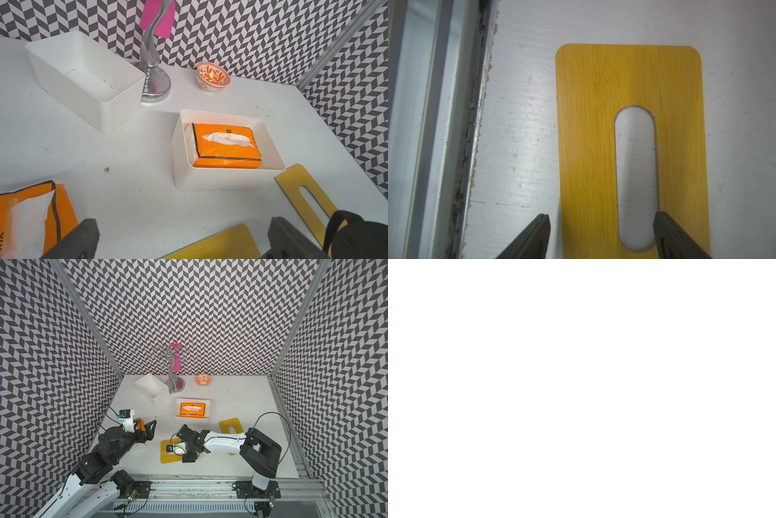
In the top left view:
[request] Compared to 30 cm, is the empty white rectangular box near (119, 115) wider?
[reply] Nope.
